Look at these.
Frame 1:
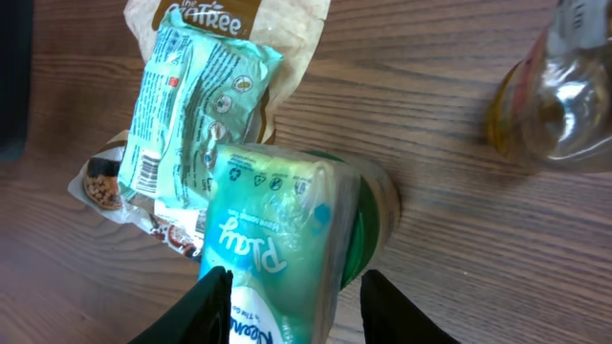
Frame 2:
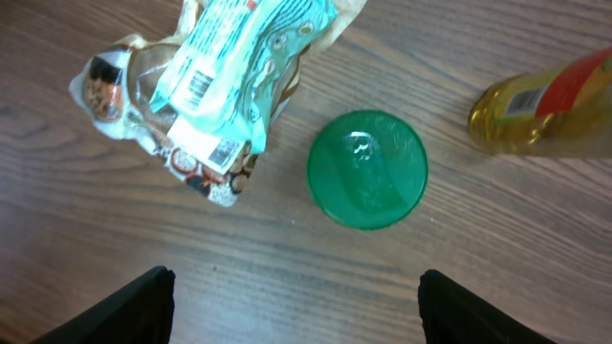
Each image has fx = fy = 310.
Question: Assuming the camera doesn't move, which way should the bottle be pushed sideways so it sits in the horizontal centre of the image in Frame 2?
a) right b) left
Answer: b

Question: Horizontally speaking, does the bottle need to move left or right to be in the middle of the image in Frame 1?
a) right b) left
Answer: b

